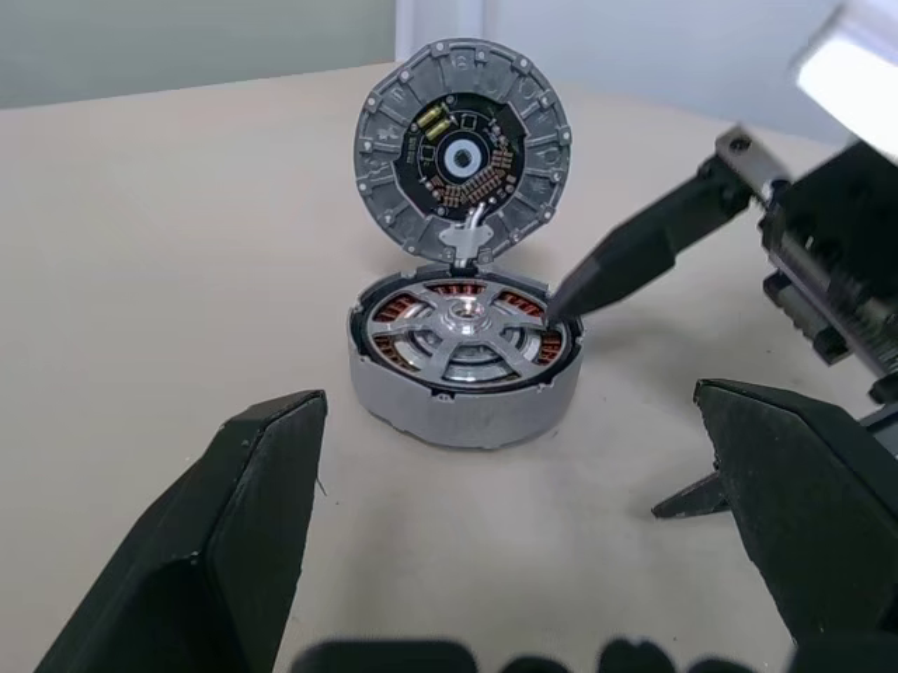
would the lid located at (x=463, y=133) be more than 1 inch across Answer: Yes
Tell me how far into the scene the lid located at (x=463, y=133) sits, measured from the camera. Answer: 21.5 centimetres
